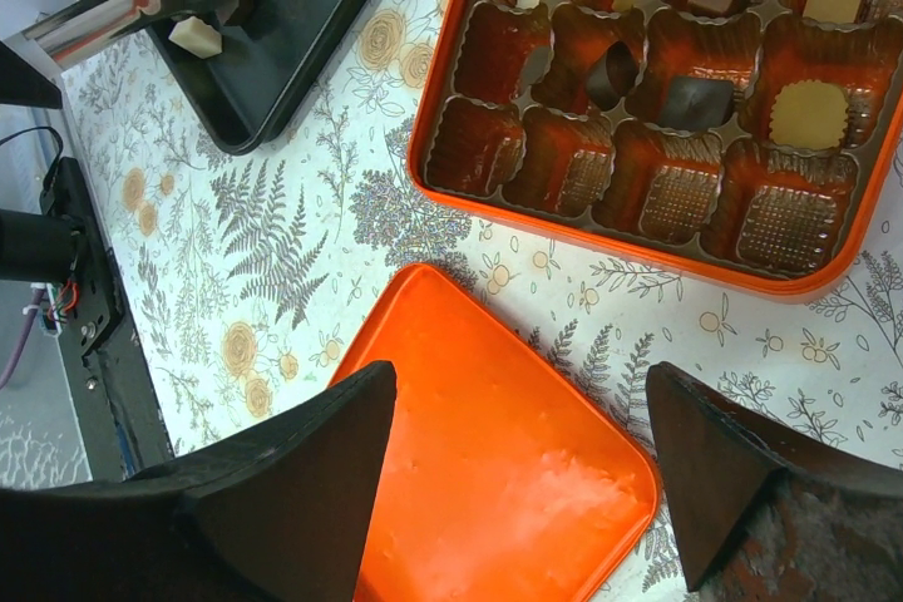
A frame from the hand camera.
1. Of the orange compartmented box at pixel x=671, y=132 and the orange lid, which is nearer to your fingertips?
Nearer: the orange compartmented box
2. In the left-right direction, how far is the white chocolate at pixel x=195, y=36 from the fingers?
Looks like 25.0 centimeters left.
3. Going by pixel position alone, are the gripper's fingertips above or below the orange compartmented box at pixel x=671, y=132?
In the photo, the gripper's fingertips are below the orange compartmented box at pixel x=671, y=132.
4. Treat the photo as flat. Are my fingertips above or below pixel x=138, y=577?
In the photo, the fingertips are above pixel x=138, y=577.
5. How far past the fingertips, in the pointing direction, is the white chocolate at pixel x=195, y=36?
33.8 centimeters forward.
